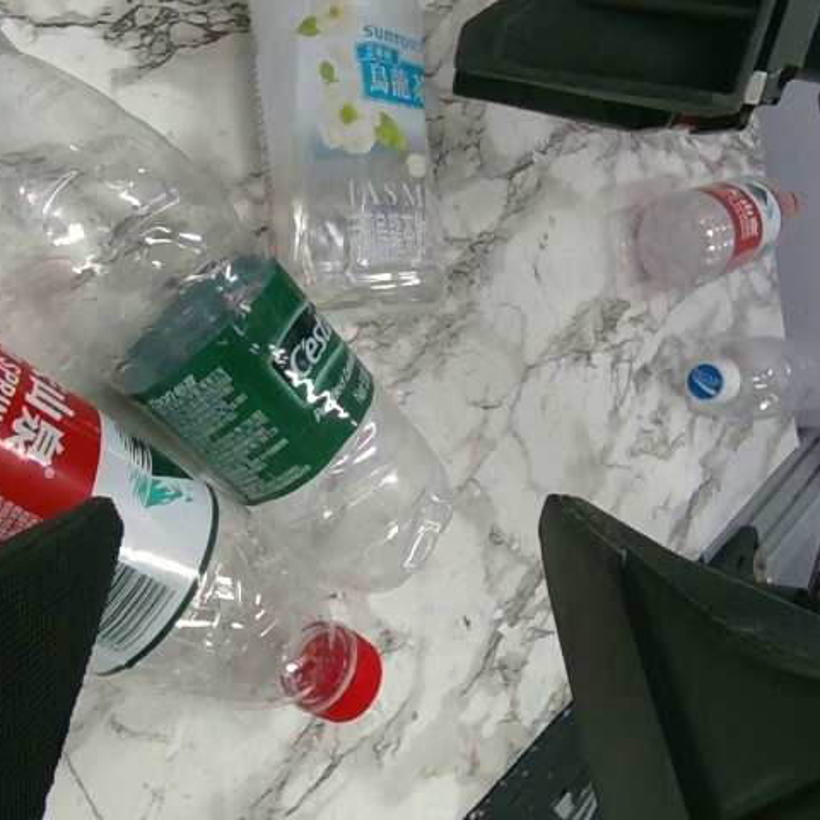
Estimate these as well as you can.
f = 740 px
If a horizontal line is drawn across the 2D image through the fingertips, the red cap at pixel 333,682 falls below it.
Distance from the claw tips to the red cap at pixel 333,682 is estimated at 12.8 centimeters.
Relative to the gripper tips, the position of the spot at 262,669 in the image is lower.
